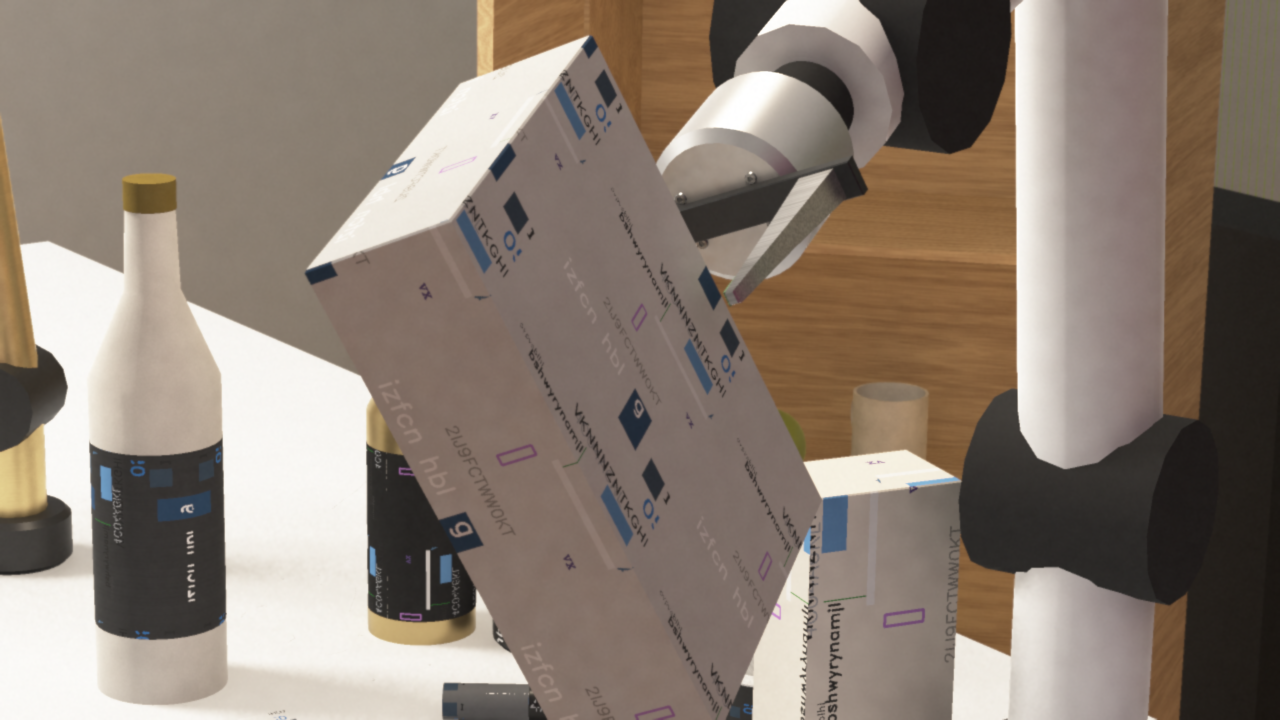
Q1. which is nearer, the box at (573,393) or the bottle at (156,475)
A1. the box

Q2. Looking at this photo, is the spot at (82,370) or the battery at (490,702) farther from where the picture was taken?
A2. the spot at (82,370)

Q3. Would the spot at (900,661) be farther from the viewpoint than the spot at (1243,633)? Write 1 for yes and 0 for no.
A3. 0

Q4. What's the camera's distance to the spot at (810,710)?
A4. 1.63m

